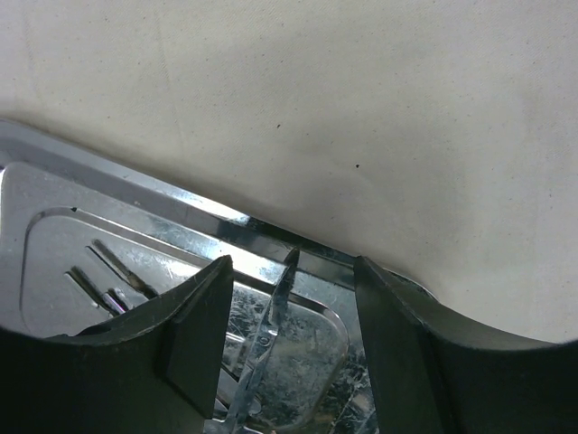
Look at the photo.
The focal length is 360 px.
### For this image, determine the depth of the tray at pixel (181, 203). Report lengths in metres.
0.16

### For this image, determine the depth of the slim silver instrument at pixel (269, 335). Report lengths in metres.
0.18

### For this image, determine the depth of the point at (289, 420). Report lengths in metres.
0.20

